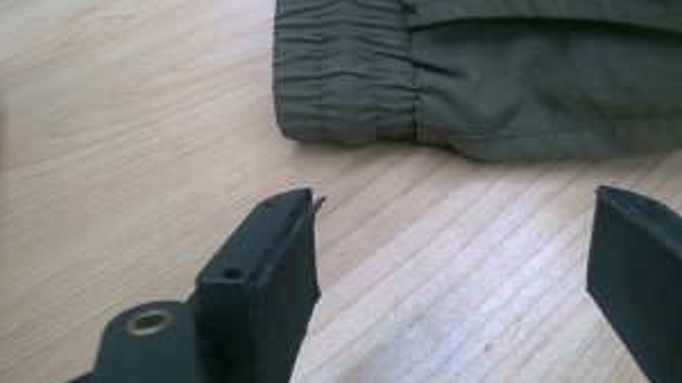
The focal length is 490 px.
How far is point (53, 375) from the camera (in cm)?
13.6
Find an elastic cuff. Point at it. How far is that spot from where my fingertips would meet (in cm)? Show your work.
Where the fingertips would meet: pixel (446, 227), depth ≈ 11.4 cm
Elastic cuff: pixel (345, 94), depth ≈ 16.4 cm
Forward = object depth - fingertip depth = 16.4 - 11.4 = 5.0 cm
Right of the fingertips ≈ -2.9 cm
Down from the fingertips ≈ -4.1 cm
Distance = √(forward² + right² + down²) = √(5.0² + (-2.9)² + (-4.1)²) = 7.1 cm
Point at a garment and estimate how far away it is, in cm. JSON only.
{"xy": [538, 41], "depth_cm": 16.3}
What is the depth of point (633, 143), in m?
0.170
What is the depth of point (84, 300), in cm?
14.8
